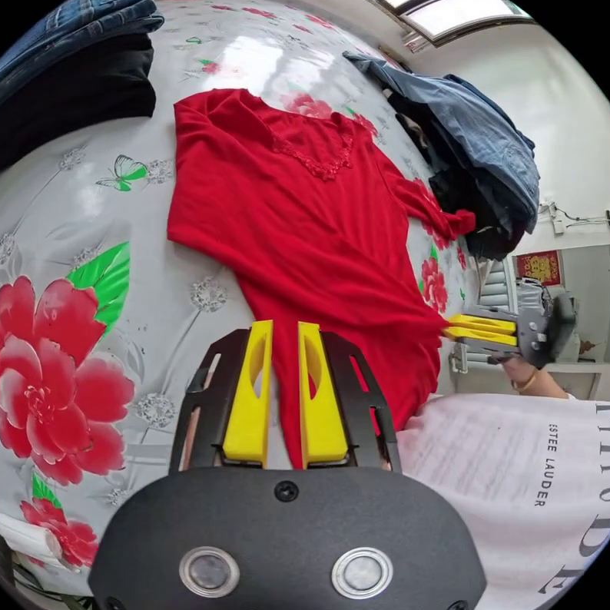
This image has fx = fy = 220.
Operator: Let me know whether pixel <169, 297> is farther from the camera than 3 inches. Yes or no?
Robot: Yes.
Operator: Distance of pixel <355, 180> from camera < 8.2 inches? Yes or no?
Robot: No.
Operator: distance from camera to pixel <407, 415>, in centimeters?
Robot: About 31.5 centimeters.
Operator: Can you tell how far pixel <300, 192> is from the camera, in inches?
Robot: About 9.9 inches.
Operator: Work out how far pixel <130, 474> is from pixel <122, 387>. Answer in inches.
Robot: About 3.6 inches.
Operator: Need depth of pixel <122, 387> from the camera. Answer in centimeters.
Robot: About 13.3 centimeters.
